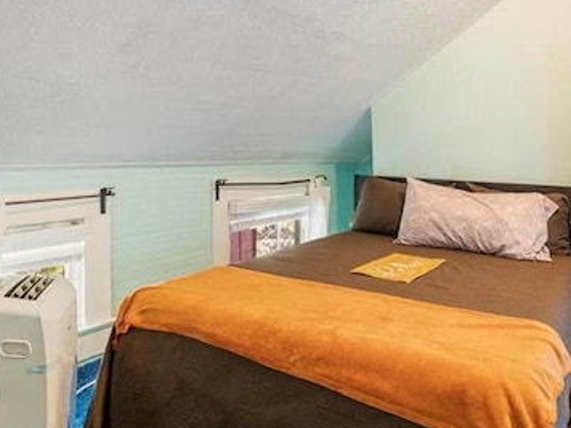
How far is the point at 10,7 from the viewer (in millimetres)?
1375

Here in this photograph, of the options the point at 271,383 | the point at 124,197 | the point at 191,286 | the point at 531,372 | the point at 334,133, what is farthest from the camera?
the point at 334,133

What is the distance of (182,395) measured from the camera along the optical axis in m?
1.46

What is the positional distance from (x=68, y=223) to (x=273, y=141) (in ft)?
4.21

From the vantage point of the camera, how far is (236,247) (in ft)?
10.8

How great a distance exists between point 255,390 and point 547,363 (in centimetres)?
78

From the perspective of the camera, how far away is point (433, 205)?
2279 millimetres

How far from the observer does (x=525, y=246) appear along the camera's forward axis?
1994 mm

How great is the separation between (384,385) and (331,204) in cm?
278

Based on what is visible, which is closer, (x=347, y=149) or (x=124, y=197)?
(x=124, y=197)

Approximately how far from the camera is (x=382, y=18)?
209 cm

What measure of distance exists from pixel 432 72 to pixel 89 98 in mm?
2047

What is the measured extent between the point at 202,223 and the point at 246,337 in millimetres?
1619

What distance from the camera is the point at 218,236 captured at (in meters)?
2.95

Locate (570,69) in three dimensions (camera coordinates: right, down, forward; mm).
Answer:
(1599, -807, 2142)

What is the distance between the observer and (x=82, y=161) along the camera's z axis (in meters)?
2.25

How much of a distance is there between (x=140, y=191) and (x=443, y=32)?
2040mm

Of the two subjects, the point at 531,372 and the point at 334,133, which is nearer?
the point at 531,372

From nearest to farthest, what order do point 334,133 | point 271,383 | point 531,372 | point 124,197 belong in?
point 531,372
point 271,383
point 124,197
point 334,133

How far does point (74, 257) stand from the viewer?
2.36m

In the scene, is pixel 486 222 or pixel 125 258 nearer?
pixel 486 222

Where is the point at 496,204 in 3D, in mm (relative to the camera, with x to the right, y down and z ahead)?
(1103, -53, 2114)

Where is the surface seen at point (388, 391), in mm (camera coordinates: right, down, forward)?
(254, 418, 1054)
